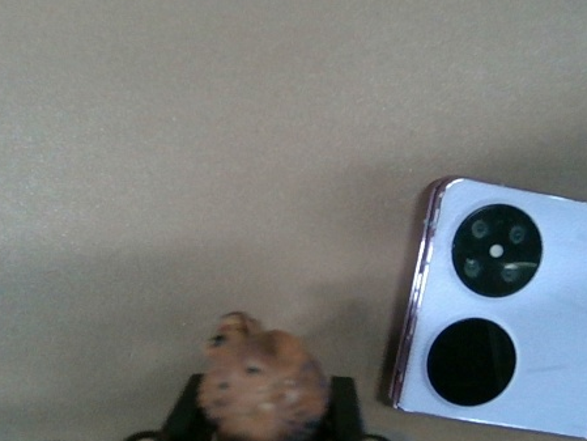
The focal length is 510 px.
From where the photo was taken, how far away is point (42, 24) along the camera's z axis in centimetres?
17.5

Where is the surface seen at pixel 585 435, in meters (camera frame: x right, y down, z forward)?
(0.104, 0.076, 0.174)

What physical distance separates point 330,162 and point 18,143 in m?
0.108

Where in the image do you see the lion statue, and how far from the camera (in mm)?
(260,401), 112 mm

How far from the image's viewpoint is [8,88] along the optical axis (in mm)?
176

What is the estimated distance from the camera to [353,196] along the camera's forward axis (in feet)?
0.597

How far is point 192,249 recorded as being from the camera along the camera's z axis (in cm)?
18.1

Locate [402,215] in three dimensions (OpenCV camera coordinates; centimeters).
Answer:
(3.9, -0.2, 18.3)

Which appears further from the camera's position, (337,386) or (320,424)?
(337,386)

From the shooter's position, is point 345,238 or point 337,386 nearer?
point 337,386

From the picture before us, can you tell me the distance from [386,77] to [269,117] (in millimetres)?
43

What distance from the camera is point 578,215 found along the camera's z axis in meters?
0.168

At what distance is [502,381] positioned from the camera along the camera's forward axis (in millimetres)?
170

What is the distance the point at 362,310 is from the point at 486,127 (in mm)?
80

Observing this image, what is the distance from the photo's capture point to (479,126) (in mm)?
182

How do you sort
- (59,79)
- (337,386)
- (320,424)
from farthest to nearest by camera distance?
(59,79) > (337,386) > (320,424)

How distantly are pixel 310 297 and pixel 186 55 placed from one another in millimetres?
95

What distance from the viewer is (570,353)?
0.562 ft
